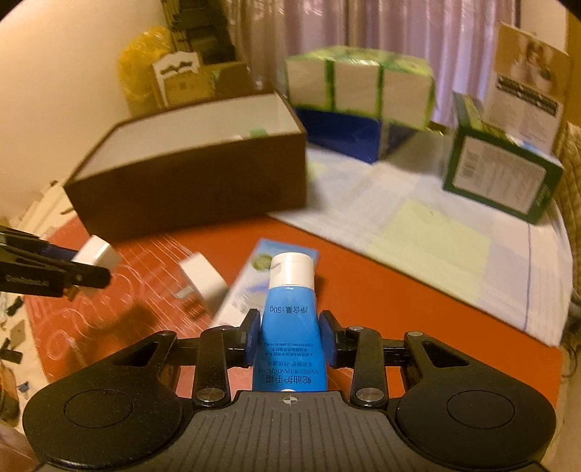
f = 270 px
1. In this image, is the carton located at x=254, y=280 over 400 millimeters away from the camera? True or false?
false
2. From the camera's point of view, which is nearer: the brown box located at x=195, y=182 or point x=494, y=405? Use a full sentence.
Of the two, the brown box located at x=195, y=182 and point x=494, y=405, the one nearest the camera is point x=494, y=405.
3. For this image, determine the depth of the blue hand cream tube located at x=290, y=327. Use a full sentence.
The blue hand cream tube located at x=290, y=327 lies at roughly 124 millimeters from the camera.
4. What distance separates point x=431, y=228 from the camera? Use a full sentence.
The range from the camera to point x=431, y=228 is 340 millimeters.
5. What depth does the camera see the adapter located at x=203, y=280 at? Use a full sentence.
From where the picture was taken, the adapter located at x=203, y=280 is about 243 millimeters away.
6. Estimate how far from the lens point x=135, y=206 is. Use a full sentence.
Along the camera's viewing axis, point x=135, y=206 is 321 millimeters out.
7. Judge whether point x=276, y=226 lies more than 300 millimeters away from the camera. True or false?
true
